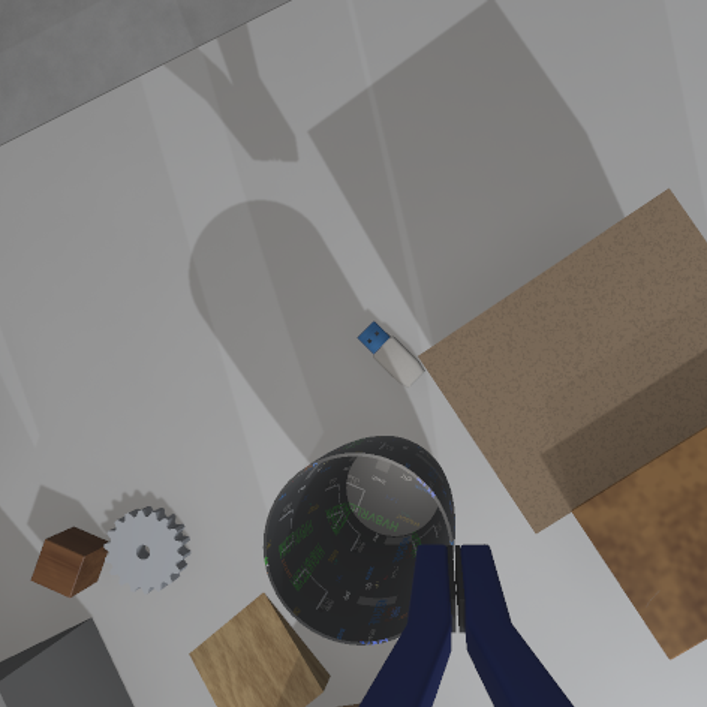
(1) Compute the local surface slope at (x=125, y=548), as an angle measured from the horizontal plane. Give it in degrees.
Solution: 0
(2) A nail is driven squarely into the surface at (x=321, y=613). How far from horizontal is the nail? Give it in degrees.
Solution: 0
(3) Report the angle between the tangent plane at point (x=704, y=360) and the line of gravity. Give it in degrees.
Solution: 90
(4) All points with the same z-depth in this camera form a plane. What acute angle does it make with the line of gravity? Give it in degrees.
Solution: 78
